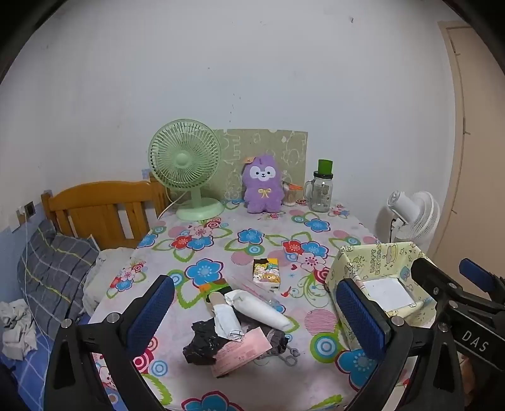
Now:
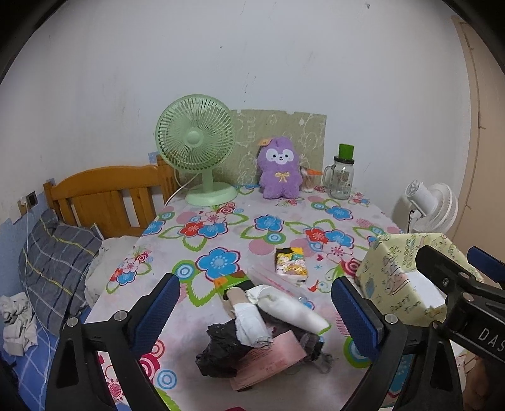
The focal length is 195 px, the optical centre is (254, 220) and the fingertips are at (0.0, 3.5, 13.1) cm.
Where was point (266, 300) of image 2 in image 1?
[238, 301]
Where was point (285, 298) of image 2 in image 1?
[254, 300]
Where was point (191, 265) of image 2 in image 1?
[180, 274]
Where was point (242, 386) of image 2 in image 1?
[221, 373]
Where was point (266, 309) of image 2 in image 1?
[239, 309]
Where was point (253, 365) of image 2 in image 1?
[229, 355]
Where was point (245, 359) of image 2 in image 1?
[222, 350]
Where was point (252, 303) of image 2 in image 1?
[228, 304]
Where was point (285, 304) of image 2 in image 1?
[253, 305]
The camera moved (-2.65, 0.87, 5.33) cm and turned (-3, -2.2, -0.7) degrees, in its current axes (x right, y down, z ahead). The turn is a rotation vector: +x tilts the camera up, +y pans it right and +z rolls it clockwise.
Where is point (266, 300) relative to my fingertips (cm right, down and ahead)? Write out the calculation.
Same point in image 1: (238, 301)
Lens distortion: too large to triangulate
Estimated depth ≈ 20.4 cm
Right of the camera ≈ 1.4 cm
Down from the camera ≈ 8.9 cm
From the fingertips = (right, down, depth) - fingertips = (1.4, 8.9, 20.4) - (0.0, 3.5, 13.1) = (1.4, 5.4, 7.3) cm
Between the fingers? no
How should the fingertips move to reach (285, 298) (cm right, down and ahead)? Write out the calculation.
Same point in image 1: (254, 300)
Lens distortion: too large to triangulate
Estimated depth ≈ 20.0 cm
Right of the camera ≈ 3.4 cm
Down from the camera ≈ 8.5 cm
From the fingertips = (right, down, depth) - fingertips = (3.4, 8.5, 20.0) - (0.0, 3.5, 13.1) = (3.4, 5.0, 6.9) cm
Between the fingers? no
